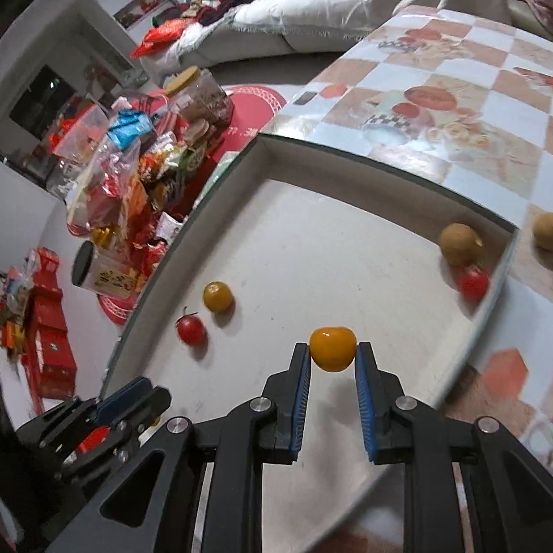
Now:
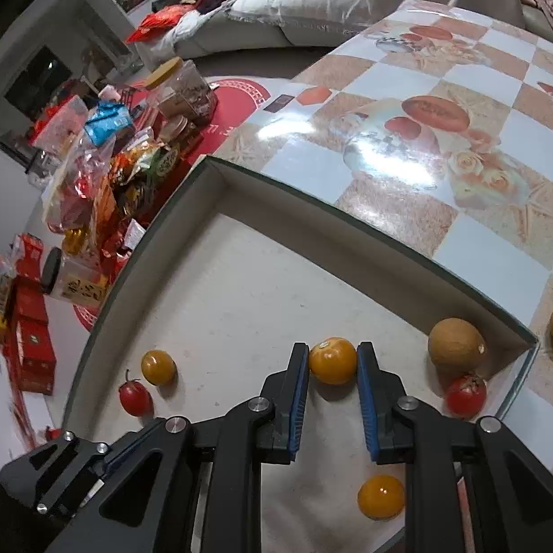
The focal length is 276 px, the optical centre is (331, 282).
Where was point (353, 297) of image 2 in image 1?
[380, 223]
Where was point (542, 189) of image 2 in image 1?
[517, 145]
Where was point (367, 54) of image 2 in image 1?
[372, 56]
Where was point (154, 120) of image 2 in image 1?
[173, 125]
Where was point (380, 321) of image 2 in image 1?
[402, 237]
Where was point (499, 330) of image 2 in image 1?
[488, 228]
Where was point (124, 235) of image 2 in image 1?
[156, 227]
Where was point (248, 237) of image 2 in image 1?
[294, 192]
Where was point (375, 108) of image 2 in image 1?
[383, 98]
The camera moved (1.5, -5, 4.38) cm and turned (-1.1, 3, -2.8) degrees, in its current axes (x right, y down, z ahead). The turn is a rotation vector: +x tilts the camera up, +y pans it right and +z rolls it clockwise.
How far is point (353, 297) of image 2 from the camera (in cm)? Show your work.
Match in image 1: (380, 223)
Lens distortion: small
Without the rotation = (380, 223) rotated by (1.1, -3, 2.8) degrees = (368, 220)
Disparity in y = 220 - 297 = -77 px
Pixels from centre = 220 - 282 = -62 px
Depth = (focal length × move down - pixels from centre × move ahead) / disparity = (276 × (-5) - (-62) × 4.38) / (-77) = (-1380 - (-271.56)) / (-77) = -1108.44 / (-77) = 14.4 cm
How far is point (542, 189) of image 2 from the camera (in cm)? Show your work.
Match in image 1: (517, 145)
Lens distortion: too large to triangulate
Depth ≈ 13.4 cm
